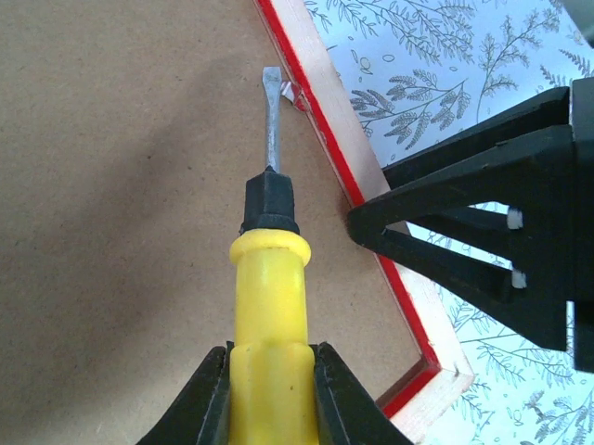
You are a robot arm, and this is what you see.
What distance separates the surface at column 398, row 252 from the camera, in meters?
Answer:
0.161
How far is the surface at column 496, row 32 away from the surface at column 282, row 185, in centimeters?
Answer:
22.9
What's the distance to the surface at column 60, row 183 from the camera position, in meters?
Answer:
0.120
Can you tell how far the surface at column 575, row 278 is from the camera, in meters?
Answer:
0.116
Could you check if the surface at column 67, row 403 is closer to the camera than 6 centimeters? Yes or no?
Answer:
No
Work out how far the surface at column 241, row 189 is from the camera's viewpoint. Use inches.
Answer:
5.9
